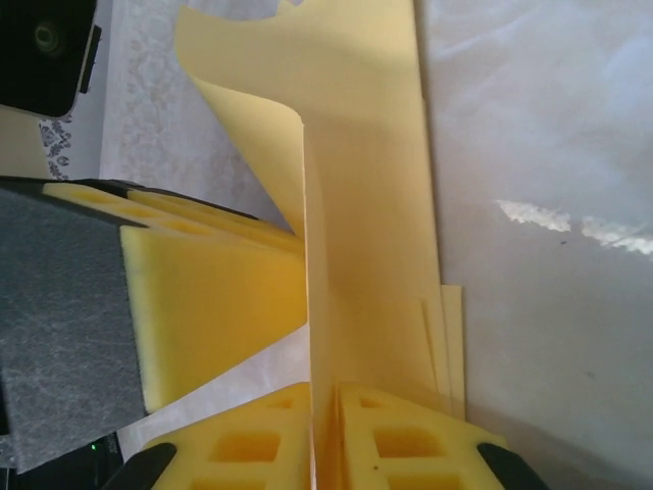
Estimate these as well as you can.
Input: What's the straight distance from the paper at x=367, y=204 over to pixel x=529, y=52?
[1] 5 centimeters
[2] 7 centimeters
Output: [1] 5 centimeters
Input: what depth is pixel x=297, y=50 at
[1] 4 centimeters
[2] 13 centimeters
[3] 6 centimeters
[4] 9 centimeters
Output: [2] 13 centimeters
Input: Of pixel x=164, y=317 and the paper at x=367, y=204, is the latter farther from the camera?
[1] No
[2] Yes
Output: [2] Yes
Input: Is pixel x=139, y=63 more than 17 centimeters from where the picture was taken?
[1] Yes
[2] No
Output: [1] Yes
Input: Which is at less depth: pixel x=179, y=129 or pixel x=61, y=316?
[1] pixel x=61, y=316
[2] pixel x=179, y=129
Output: [1] pixel x=61, y=316
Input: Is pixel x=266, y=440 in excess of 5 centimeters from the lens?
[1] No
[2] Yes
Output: [2] Yes
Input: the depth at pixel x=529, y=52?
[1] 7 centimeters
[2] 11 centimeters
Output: [1] 7 centimeters
